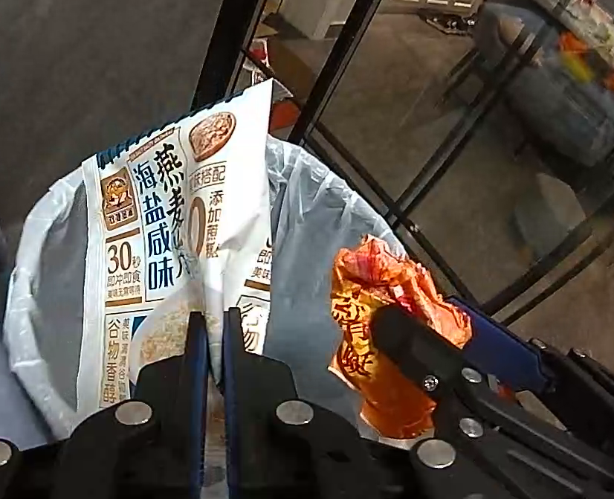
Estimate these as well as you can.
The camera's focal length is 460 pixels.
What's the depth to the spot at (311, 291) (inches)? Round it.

approx. 15 inches

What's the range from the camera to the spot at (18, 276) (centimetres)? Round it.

approx. 19 centimetres

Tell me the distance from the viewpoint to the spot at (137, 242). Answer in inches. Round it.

approx. 6 inches

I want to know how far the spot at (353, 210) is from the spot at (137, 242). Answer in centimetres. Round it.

approx. 20 centimetres

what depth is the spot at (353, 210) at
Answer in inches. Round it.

approx. 13 inches

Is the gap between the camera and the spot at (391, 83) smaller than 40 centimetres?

nope

